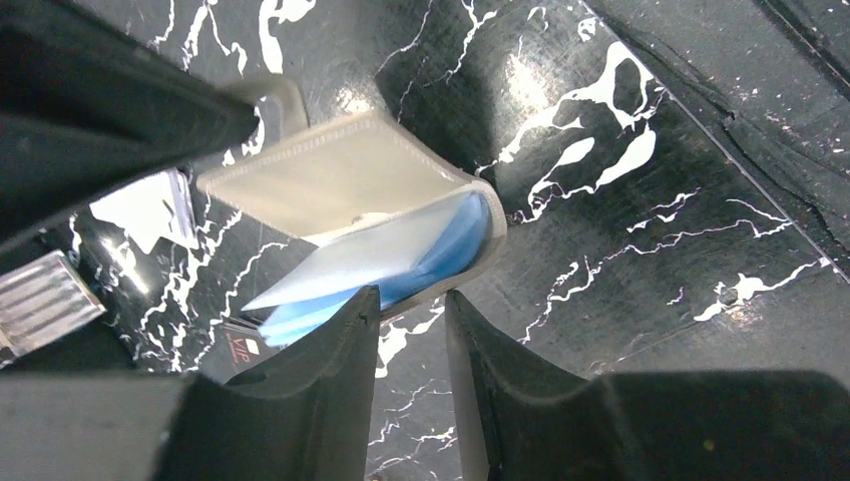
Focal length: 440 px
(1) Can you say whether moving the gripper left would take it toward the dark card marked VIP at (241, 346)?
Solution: Yes.
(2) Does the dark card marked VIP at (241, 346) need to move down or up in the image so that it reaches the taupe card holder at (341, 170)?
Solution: Up.
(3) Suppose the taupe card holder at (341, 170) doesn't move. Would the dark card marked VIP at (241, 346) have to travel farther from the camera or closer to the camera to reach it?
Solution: Closer.
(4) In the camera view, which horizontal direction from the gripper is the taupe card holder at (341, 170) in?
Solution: Left.
